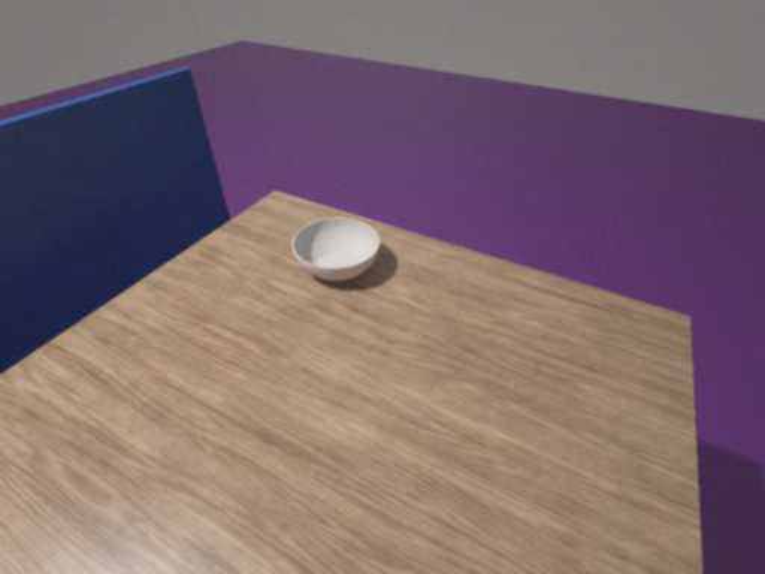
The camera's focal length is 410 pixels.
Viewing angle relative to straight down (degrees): 48
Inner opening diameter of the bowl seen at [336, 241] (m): 0.16
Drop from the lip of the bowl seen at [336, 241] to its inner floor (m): 0.06
